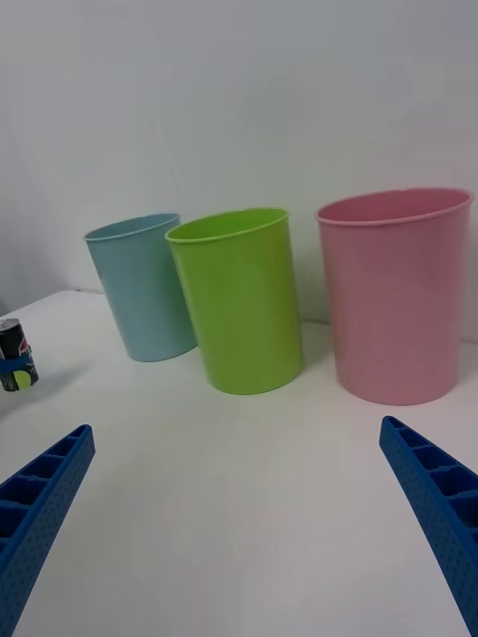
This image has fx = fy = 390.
Input: Roughly how much farther back than the point at 400,536 is the point at 254,85? No need to be exact.
Output: approx. 8 inches
Input: In this picture, how far from the camera is the pink bin? No need to be exact.
Output: approx. 15 inches
Input: Find a light blue bin and give the pixel.
Output: 144,289
Input: distance camera the point at 166,552
No need to be exact.
Output: approx. 14 inches
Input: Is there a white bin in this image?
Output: no
